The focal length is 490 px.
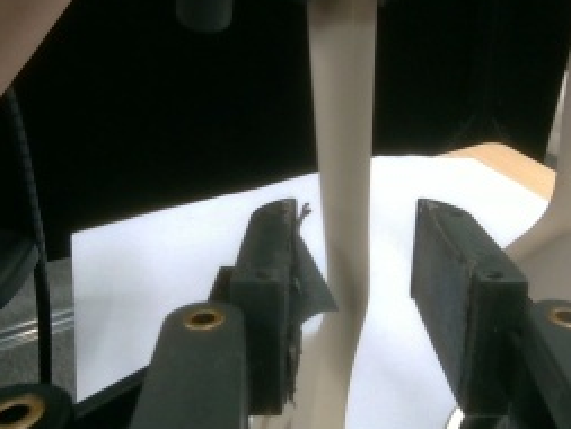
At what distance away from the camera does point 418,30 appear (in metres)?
0.95

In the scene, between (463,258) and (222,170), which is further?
(222,170)

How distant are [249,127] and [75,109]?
0.29m

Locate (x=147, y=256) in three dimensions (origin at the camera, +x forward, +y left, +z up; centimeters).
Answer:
(49.7, 13.6, -4.1)

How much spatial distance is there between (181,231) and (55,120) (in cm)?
34.6

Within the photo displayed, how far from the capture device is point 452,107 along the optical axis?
1.08 m

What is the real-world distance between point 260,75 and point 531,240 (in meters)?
0.70

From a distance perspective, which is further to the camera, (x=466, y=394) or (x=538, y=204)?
(x=538, y=204)

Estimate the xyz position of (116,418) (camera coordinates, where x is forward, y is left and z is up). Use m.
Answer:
(0.067, 0.022, -0.027)

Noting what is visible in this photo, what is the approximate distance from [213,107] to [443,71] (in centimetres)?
50.7

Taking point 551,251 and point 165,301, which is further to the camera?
point 165,301

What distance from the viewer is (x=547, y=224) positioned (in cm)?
22.1

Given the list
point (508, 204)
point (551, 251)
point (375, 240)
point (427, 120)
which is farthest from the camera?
point (427, 120)

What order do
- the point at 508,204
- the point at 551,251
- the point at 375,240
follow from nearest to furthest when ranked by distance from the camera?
the point at 551,251
the point at 375,240
the point at 508,204

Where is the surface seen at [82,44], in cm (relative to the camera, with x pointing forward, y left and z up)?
(70.9, 28.9, 24.4)

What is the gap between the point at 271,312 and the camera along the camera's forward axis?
7.7 cm

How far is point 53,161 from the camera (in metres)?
0.76

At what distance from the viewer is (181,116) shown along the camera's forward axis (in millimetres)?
828

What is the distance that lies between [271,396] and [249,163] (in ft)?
2.82

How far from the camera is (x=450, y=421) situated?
1.035 ft

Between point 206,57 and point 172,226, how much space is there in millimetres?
376

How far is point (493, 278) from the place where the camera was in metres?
0.07

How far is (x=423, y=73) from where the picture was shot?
3.282 feet
